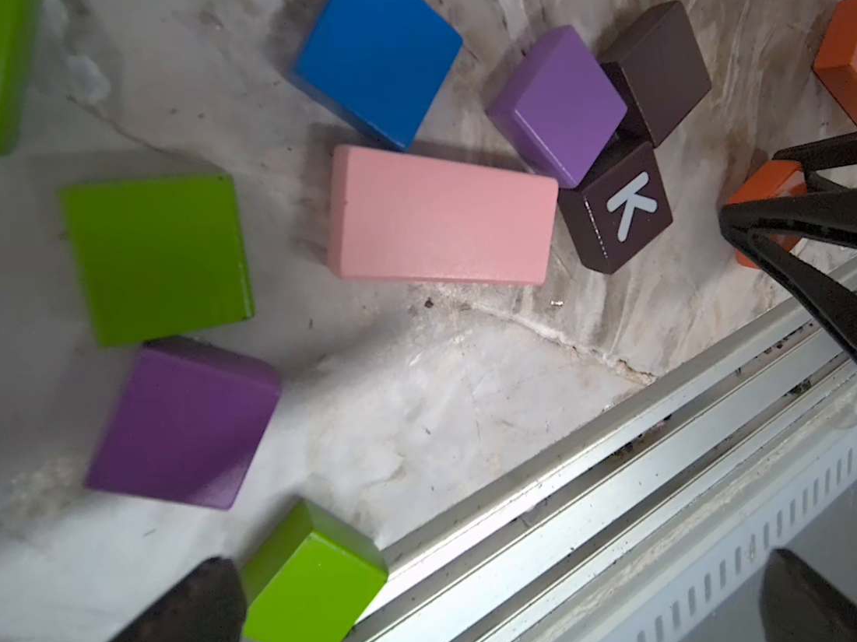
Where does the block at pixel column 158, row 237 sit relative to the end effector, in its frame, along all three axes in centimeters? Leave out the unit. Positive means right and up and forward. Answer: [-6.8, 4.8, 3.5]
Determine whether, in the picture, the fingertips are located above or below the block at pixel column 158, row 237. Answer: below
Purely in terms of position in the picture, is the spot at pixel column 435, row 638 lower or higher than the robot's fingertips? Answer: lower
